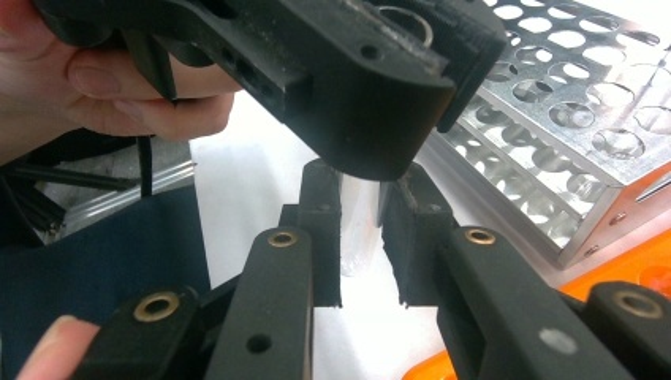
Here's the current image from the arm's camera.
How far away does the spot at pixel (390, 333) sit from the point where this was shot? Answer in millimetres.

184 mm

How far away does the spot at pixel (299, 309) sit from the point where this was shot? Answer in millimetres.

55 mm

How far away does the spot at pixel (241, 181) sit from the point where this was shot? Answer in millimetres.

280 mm

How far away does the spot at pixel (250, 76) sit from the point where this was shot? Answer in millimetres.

60 mm

